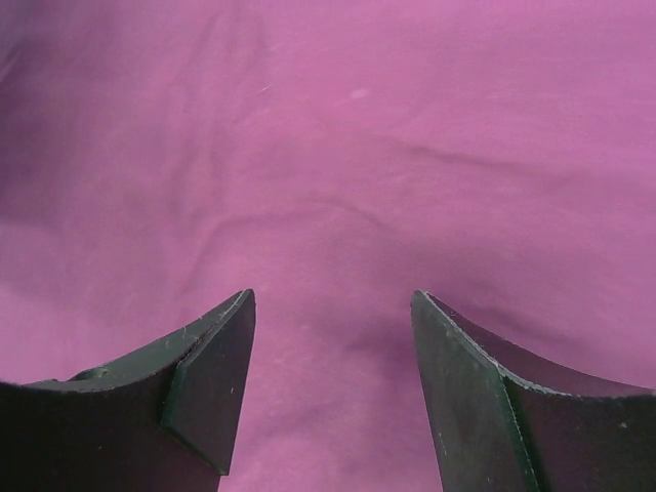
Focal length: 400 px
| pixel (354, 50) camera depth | 20.1 cm |
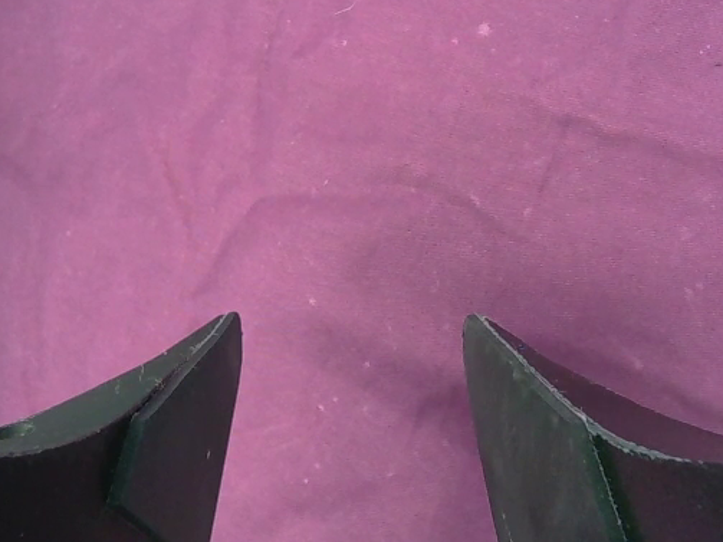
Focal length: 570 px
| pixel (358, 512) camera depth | 20.7 cm |
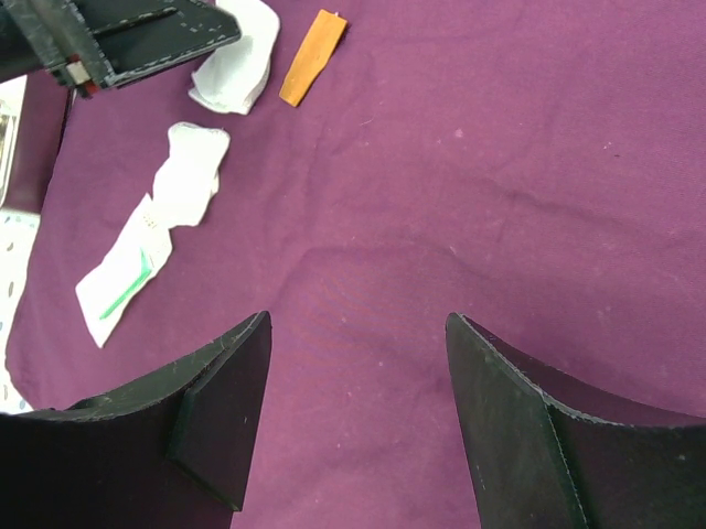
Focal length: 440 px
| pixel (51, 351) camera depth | 39.5 cm |
